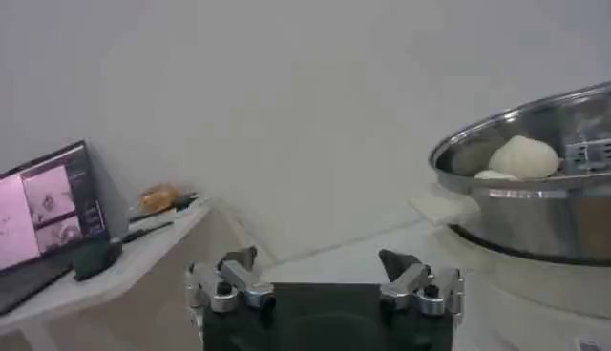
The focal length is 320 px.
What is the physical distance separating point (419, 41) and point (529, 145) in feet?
1.08

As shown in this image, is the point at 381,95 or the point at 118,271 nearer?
the point at 118,271

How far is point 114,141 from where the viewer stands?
77.4 cm

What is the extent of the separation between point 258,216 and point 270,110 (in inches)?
10.23

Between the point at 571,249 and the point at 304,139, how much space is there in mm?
529

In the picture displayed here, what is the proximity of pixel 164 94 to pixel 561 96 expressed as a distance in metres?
0.74

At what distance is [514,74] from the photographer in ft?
1.99

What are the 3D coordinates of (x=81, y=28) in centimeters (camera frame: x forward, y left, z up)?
(71.6, 50.9, 33.9)

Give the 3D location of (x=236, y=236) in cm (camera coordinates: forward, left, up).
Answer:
(79.0, 16.8, -15.1)

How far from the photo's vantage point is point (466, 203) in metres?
0.31

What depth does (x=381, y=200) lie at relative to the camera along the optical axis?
2.364 ft

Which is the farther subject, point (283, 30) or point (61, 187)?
point (61, 187)

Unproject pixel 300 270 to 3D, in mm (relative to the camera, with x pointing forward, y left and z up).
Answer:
(730, 7, -219)

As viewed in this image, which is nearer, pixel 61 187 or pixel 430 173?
pixel 430 173

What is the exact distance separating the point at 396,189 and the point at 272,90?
0.35 metres

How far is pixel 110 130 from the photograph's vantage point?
0.77m

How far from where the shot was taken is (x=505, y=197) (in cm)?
26.8

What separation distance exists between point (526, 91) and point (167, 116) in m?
0.77

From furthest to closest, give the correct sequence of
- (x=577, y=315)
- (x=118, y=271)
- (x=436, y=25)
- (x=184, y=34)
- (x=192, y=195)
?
1. (x=192, y=195)
2. (x=184, y=34)
3. (x=436, y=25)
4. (x=118, y=271)
5. (x=577, y=315)

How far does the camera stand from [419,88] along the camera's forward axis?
644 millimetres

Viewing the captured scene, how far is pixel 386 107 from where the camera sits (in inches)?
26.15

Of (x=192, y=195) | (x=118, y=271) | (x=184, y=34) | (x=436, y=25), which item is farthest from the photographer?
(x=192, y=195)

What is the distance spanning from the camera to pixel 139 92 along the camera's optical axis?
735 mm
